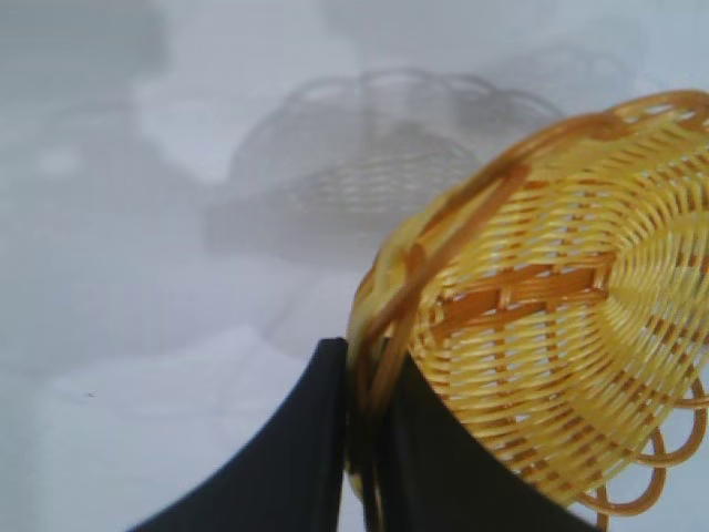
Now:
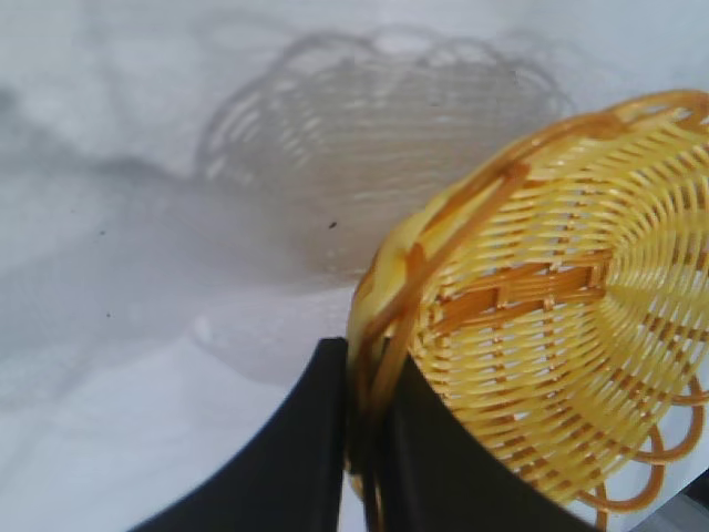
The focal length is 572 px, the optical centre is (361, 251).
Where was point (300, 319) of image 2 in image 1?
hidden
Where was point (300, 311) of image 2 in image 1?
hidden
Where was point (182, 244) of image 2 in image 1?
hidden
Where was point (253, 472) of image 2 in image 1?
on the gripper
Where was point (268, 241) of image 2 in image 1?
hidden
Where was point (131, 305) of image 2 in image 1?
hidden
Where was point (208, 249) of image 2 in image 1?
hidden
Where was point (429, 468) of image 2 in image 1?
on the gripper
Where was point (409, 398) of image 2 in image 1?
on the gripper
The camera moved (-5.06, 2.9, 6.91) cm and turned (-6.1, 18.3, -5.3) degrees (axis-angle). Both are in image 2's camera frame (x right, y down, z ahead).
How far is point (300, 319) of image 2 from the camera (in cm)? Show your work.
Same point in image 1: hidden, so can't triangulate
Estimated depth ≈ 21.8 cm
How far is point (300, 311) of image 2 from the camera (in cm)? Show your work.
Same point in image 1: hidden, so can't triangulate
Estimated depth ≈ 21.7 cm
